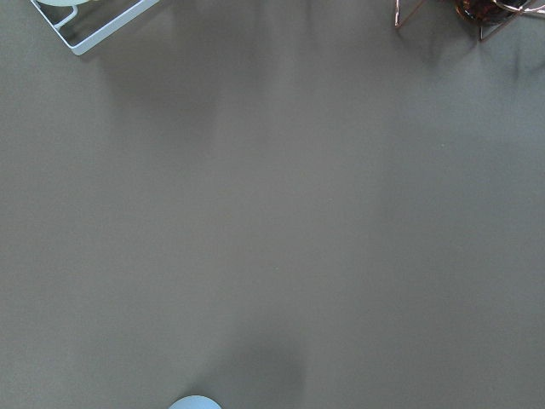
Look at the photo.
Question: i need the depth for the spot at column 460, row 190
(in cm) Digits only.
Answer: 38.8

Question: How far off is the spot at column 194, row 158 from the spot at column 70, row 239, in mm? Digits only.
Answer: 128

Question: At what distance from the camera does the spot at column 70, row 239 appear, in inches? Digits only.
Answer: 13.5

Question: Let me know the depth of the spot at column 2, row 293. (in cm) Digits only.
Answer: 33.2

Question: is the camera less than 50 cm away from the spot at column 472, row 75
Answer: Yes.

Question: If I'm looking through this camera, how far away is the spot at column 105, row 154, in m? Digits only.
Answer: 0.351

